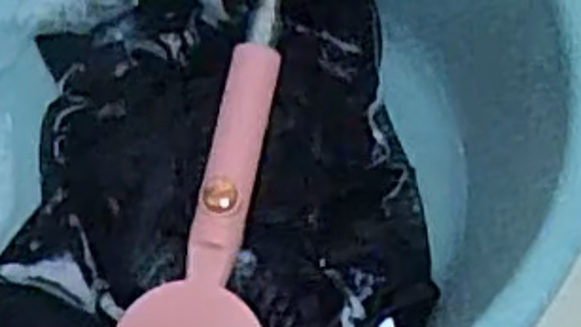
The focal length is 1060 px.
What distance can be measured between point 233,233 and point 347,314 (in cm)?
8.2

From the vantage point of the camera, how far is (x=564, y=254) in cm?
49.5

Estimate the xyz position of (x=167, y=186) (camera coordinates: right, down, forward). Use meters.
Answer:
(-0.076, 0.014, 0.647)

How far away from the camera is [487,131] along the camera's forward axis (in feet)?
2.111

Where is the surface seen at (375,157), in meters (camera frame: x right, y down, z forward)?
(0.054, -0.004, 0.682)

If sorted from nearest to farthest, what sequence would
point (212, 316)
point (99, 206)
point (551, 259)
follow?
point (551, 259)
point (212, 316)
point (99, 206)

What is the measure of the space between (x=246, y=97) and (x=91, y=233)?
127 mm

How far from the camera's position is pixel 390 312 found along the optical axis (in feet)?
2.012

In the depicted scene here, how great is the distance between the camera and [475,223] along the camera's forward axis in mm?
651

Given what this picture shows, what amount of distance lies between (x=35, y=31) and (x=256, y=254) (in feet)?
0.755

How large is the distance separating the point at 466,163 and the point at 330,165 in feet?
0.280

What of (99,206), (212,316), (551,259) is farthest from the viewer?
(99,206)

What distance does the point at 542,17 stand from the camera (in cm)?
58.7

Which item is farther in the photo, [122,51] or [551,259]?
[122,51]

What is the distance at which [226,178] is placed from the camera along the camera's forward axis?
0.606 metres

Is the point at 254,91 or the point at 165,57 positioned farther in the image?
the point at 165,57

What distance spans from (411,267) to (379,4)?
17.8 centimetres

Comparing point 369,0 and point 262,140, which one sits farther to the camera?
point 369,0

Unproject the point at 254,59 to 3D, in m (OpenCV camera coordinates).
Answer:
(-0.022, -0.063, 0.641)

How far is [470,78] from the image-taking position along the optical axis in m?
0.650

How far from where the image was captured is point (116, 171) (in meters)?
0.658

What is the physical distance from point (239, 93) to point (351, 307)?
0.467 ft

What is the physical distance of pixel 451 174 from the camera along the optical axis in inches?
26.61
